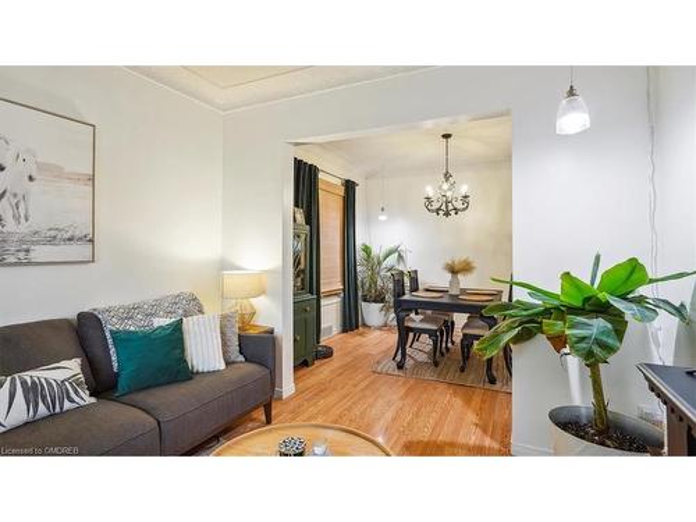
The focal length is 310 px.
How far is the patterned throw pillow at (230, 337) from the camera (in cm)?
229.5
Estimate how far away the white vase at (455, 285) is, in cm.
363.9
